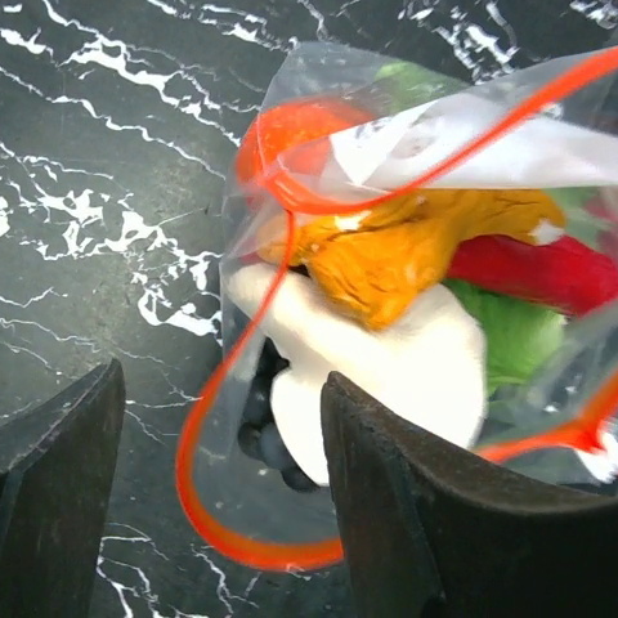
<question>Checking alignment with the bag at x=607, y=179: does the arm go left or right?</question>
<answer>right</answer>
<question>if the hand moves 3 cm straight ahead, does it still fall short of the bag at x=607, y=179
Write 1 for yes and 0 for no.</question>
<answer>0</answer>
